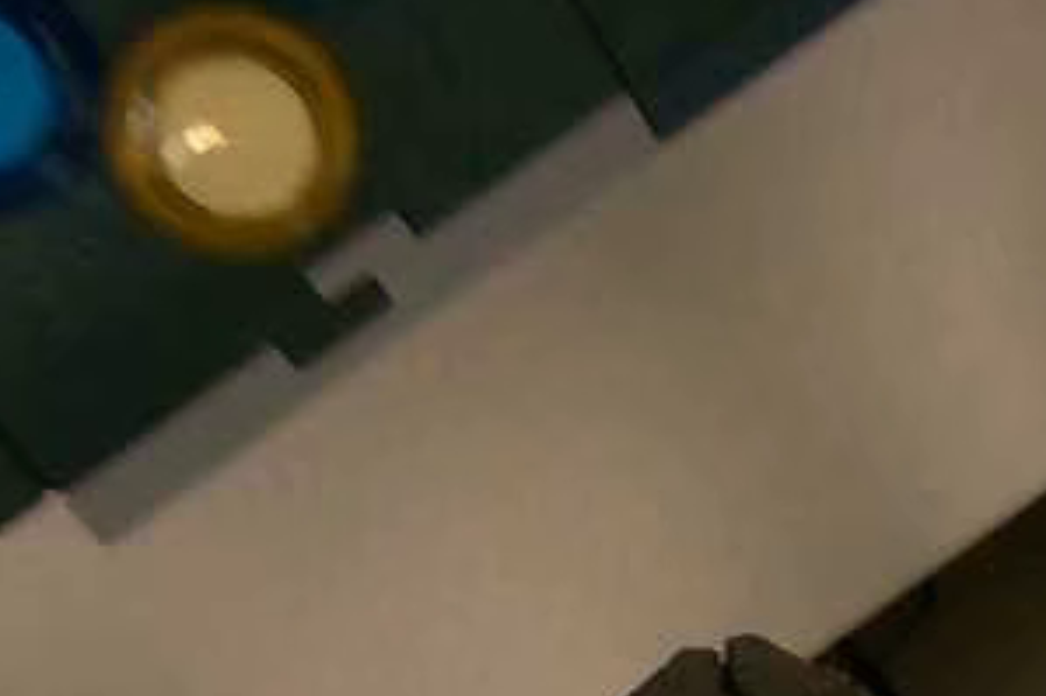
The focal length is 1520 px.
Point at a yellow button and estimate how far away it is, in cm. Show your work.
Location: (232, 127)
Edges: (220, 254), (243, 7)
Apparent size = sqrt((243 - 220)^2 + (254 - 7)^2) = 248 px
Physical size ≈ 3.3 cm
Distance from the camera = focal length * physical size / apparent size = 1520 * 3.3 / 248 = 20.2 cm
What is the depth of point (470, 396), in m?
0.32
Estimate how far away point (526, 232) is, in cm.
22.7
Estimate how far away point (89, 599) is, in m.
0.31
